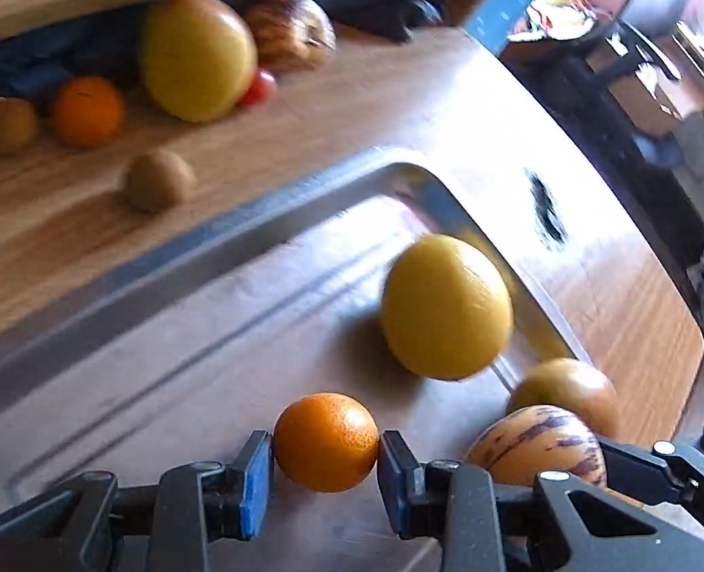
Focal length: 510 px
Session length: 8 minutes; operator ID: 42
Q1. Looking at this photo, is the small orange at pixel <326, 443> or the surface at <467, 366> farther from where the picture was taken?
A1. The surface at <467, 366>

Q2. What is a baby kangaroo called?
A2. A joey

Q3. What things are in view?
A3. Assorted fruit, a metal tray, a wooden table

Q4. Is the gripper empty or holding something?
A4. It is holding a small orange fruit.

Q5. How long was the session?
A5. 8 minutes

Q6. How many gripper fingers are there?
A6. There are two gripper fingers.

